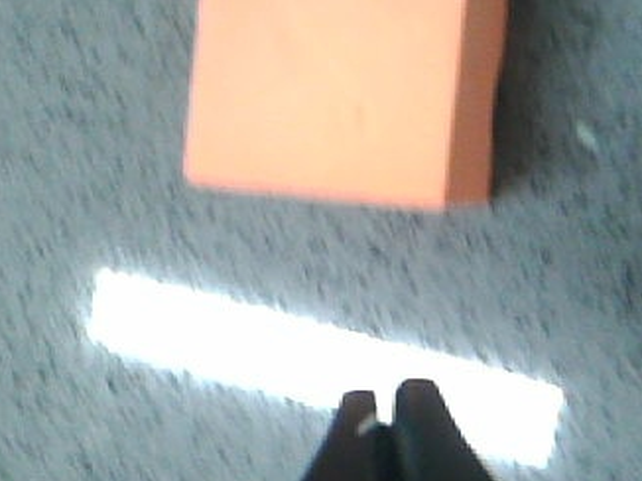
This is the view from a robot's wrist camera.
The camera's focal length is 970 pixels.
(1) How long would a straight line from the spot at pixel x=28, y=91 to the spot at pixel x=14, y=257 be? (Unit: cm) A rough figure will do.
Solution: 5 cm.
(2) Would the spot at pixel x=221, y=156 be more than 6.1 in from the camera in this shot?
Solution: Yep.
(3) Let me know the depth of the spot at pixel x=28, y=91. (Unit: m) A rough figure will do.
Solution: 0.30 m.
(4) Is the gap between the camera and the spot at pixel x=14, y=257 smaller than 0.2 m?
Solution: Nope.
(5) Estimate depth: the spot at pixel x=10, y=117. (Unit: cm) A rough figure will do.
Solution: 30 cm.
